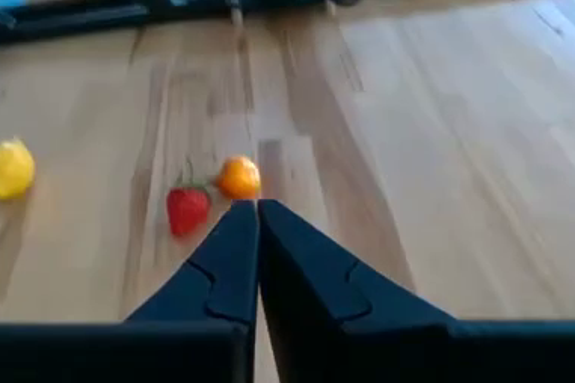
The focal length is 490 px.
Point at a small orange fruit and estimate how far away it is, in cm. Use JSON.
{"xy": [239, 180], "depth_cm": 35.3}
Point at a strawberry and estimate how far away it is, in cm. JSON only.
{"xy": [187, 199], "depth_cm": 34.0}
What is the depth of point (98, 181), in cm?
40.4
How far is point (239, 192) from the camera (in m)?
0.354
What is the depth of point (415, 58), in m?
0.463
